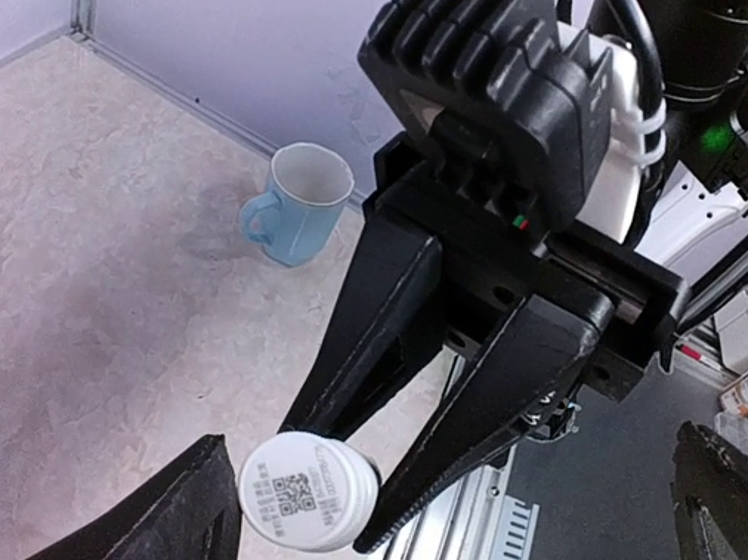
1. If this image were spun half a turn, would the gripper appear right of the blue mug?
No
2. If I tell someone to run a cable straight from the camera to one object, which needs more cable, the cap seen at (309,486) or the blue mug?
The blue mug
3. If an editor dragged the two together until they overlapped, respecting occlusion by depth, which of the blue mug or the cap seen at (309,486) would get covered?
The blue mug
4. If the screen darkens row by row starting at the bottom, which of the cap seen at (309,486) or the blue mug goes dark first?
The cap
